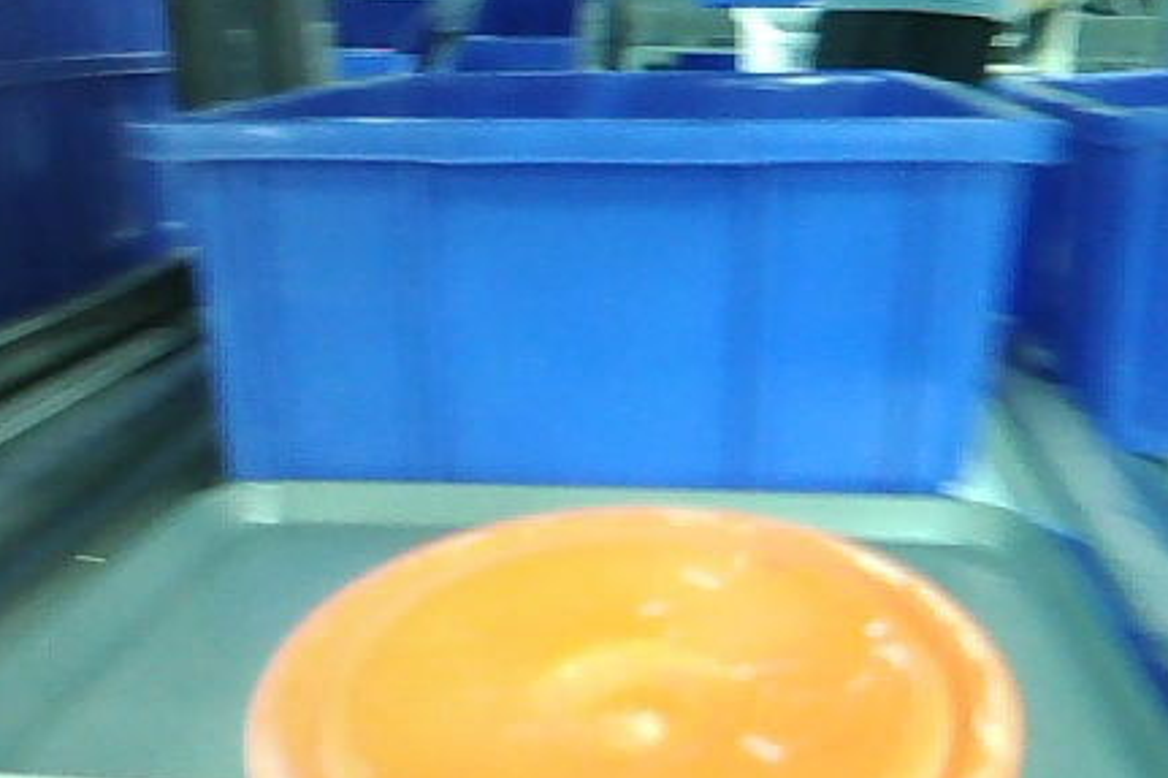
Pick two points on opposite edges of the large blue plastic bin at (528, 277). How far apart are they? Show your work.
Real span ≈ 32.6 cm
Opposite edges: (202, 273), (1007, 284)
Apparent span = sqrt((1007 - 202)^2 + (284 - 273)^2) = 805 px
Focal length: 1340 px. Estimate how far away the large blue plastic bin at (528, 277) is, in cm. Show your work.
Depth = focal length * real span / apparent span = 1340 * 32.6 / 805 = 54.3 cm
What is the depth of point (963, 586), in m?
0.518
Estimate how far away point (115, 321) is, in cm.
89.7
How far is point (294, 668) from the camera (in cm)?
8.4
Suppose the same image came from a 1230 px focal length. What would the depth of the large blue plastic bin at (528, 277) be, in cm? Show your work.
Depth = focal length * real span / apparent span = 1230 * 32.6 / 805 = 49.8 cm
